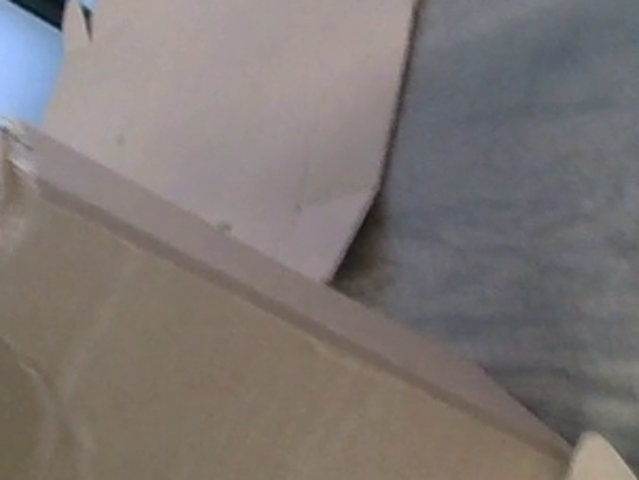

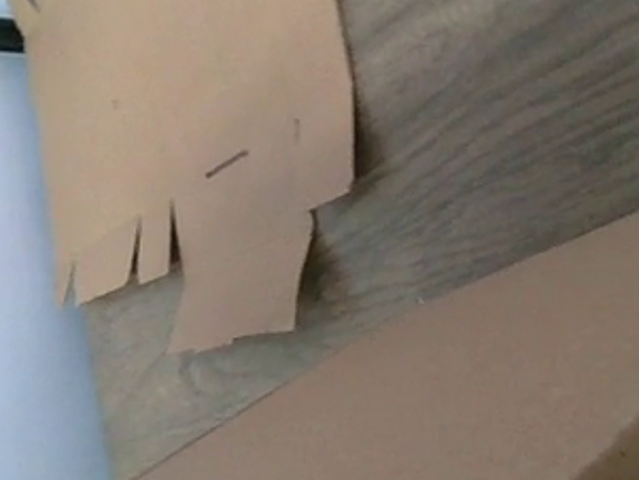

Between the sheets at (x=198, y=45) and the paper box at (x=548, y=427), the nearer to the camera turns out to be the paper box.
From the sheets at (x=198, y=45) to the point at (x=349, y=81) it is 17.8 centimeters.
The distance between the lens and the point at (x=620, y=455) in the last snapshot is 9.7 centimeters.
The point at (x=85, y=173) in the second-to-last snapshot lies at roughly 19.7 centimeters from the camera.
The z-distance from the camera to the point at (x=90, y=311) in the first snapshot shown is 16.5 centimeters.
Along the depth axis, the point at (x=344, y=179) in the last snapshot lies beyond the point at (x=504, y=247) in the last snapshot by 7.9 centimeters.
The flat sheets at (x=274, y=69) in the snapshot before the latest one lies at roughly 50.6 centimeters from the camera.
